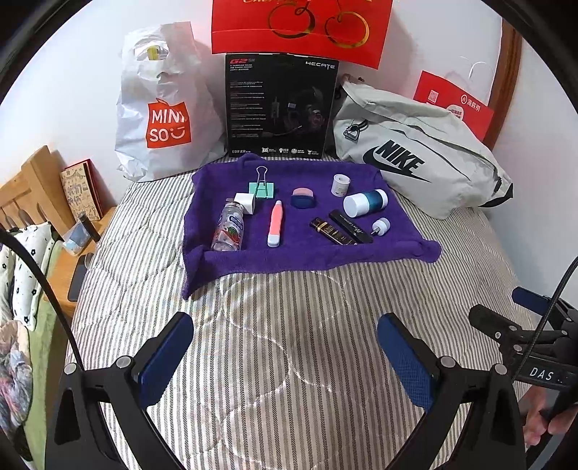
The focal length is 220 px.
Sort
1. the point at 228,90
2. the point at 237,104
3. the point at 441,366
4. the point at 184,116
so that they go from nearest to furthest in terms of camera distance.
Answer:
the point at 441,366
the point at 184,116
the point at 228,90
the point at 237,104

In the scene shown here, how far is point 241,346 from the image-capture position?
225 millimetres

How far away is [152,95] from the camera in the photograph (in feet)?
0.788

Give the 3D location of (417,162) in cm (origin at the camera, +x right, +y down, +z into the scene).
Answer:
(24.6, -16.6, 33.8)

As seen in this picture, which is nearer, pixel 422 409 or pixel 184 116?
pixel 422 409

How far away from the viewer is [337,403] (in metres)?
0.189

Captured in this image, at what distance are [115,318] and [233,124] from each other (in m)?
0.400

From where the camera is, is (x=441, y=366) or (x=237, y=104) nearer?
(x=441, y=366)

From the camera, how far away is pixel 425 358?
0.219ft

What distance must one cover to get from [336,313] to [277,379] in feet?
0.340

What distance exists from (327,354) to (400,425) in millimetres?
130

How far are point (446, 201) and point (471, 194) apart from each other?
2.28 inches

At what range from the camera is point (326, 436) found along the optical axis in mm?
166

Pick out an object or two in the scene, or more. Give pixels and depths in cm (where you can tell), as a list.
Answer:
- green binder clip (262,186): 35.6 cm
- wooden bedside stand (69,268)
- white-and-teal cylinder (365,203): 32.9 cm
- pink pen-like tube (275,224): 31.4 cm
- grey Nike bag (423,159): 32.9 cm
- white cube plug (246,203): 31.8 cm

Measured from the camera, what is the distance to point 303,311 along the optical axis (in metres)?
0.256

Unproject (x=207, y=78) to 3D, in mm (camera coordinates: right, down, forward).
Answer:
(-152, -334, 315)

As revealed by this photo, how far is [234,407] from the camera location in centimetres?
18.2

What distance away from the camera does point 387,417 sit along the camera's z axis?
0.576 ft
